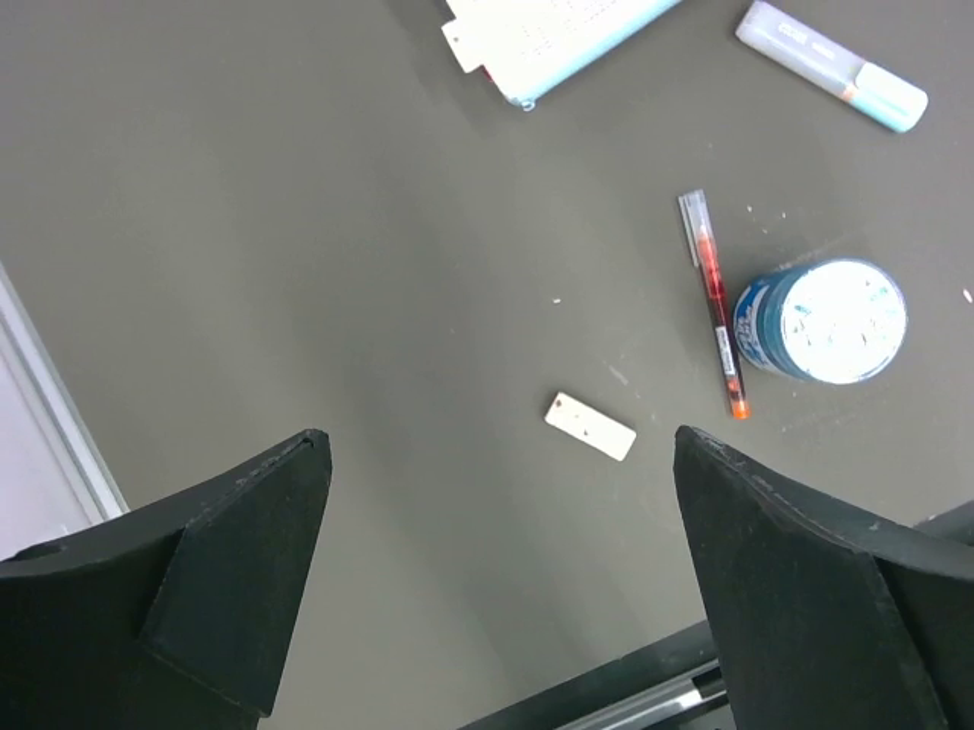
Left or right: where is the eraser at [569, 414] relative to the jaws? Right
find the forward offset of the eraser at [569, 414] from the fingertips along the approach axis 13.1 cm
